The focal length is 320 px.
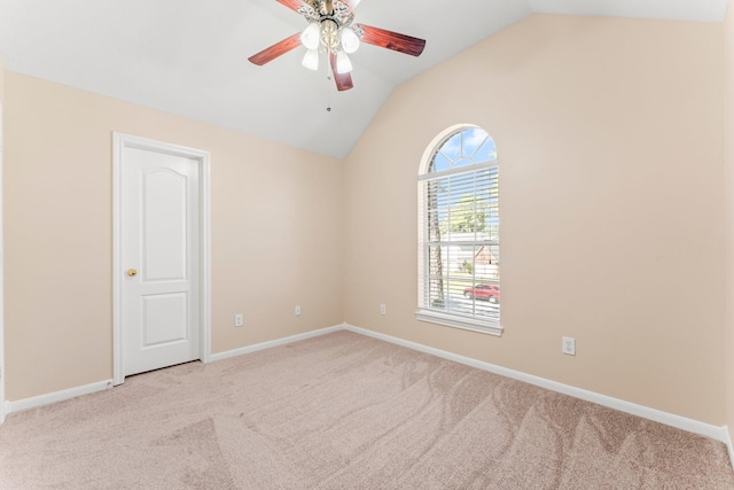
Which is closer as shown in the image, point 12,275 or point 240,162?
point 12,275

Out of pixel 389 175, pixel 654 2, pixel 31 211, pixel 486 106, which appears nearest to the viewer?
pixel 654 2

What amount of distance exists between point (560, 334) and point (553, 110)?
5.81 ft

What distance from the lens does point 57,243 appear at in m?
2.39

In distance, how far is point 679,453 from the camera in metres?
1.75

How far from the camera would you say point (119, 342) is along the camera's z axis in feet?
8.71

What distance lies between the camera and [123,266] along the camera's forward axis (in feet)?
9.07

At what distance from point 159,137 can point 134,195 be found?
57 centimetres

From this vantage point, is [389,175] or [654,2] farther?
[389,175]

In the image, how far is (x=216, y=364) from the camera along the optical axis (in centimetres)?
312

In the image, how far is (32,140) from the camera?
230 centimetres

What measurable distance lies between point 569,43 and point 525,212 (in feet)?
4.30

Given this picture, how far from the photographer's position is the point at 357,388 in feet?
8.49

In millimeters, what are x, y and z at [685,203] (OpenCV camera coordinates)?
(1988, -258, 1985)

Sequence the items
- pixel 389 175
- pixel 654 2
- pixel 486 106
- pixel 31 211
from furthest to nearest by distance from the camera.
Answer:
pixel 389 175
pixel 486 106
pixel 31 211
pixel 654 2

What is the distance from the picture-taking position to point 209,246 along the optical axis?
3.19 metres

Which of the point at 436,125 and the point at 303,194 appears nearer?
the point at 436,125

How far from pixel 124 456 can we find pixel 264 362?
145 cm

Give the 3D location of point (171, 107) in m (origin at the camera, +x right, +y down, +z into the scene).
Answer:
(-1.78, -1.25, 2.89)

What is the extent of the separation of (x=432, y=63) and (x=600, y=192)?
2.03 meters

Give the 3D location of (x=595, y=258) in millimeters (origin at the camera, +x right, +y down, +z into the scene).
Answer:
(1676, 101, 2328)

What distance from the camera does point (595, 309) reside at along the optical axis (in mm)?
2326

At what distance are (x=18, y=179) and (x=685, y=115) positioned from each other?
4.47 metres
